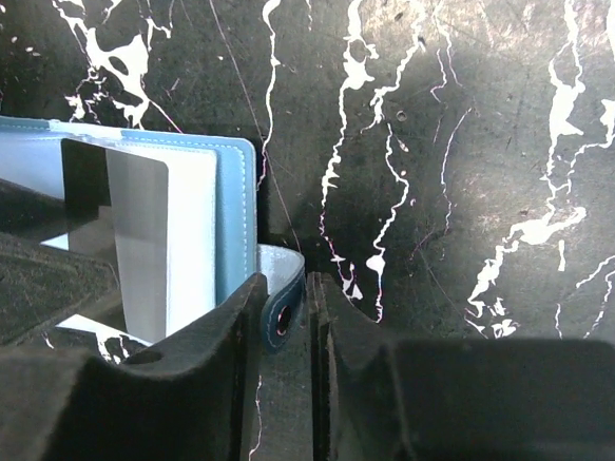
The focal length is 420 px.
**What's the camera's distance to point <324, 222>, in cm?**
Depth: 16.0 cm.

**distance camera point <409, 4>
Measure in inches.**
Around 5.0 in.

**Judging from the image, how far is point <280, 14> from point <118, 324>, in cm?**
About 15.0 cm, straight-line.

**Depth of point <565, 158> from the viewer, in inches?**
It's roughly 5.1 in from the lens.

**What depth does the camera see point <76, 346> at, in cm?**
Roughly 22.5 cm from the viewpoint.

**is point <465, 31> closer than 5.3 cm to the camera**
no

